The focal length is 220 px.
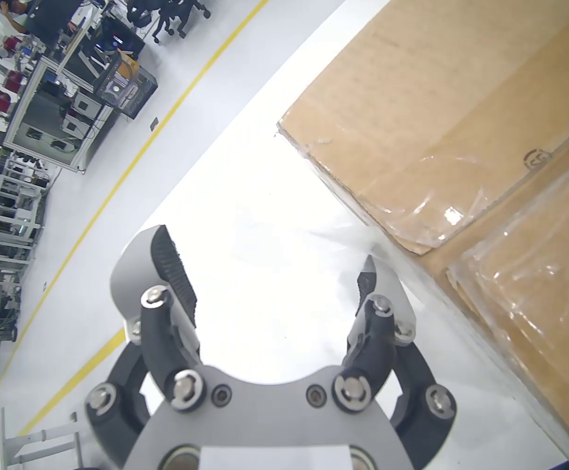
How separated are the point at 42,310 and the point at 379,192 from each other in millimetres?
4016

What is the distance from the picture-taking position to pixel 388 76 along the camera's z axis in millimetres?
116

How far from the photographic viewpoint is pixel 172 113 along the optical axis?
187.4 centimetres

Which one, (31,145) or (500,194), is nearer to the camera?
(500,194)

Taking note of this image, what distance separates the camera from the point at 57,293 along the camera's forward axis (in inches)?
90.12

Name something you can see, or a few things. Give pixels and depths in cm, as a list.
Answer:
- box (424, 106): 10.5 cm

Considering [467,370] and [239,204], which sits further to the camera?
[239,204]

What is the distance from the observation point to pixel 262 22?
5.196 feet

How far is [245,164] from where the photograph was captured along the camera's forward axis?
1.285 ft

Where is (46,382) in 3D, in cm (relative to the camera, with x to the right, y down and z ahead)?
(-247.5, 153.4, 194.6)

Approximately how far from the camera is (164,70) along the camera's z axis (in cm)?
221.7

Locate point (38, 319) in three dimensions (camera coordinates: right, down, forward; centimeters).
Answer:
(-318.0, 109.2, 247.9)

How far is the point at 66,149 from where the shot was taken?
2.512 metres

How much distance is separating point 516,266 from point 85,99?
352.6cm

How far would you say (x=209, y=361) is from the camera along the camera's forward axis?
1.082 feet

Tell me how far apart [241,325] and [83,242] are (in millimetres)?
2813

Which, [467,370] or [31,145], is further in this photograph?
[31,145]

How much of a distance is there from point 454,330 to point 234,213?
322 mm
